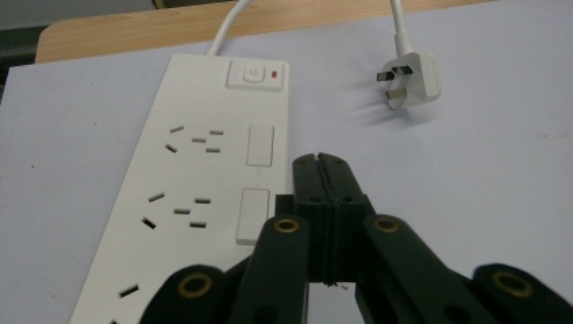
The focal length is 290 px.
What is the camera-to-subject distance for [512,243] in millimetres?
176

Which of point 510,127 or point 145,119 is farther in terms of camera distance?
point 510,127

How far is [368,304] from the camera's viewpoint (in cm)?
7.1

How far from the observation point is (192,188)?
0.154 meters

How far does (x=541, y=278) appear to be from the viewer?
0.166 m

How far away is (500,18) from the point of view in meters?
0.316

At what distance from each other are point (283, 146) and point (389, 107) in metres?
0.108

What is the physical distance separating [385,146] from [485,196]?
0.072 m

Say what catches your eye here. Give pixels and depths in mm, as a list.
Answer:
- plug (411, 80): 203 mm

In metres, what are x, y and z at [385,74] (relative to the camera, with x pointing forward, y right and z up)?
(0.208, 0.070, 0.062)

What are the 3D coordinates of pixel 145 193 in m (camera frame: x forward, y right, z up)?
(0.151, -0.073, -0.016)

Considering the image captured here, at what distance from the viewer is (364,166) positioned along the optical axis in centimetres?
20.0

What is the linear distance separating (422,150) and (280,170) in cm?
11.2

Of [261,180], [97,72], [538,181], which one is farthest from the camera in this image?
[97,72]

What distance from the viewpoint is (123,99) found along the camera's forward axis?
0.215m

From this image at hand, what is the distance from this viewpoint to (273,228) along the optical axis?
7.0 cm

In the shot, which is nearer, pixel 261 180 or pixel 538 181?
pixel 261 180

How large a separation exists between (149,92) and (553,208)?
293 mm
